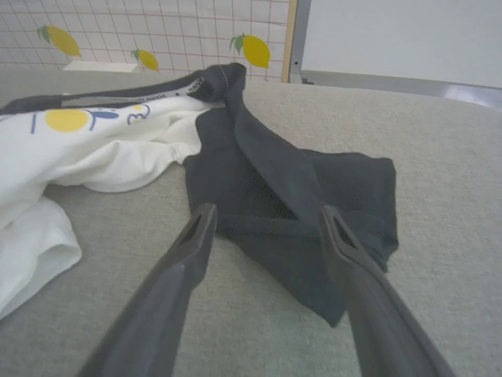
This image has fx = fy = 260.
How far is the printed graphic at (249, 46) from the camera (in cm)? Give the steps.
Actual size ≈ 10.7 cm
Edges: (235, 36), (268, 61)
Size in pixels = sqrt((268 - 235)^2 + (61 - 36)^2) = 41 px
Depth = focal length * actual size / size in pixels = 260 * 10.7 / 41 = 67.9 cm
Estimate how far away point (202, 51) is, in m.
0.72
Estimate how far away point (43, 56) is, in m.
0.76
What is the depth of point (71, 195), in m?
0.18
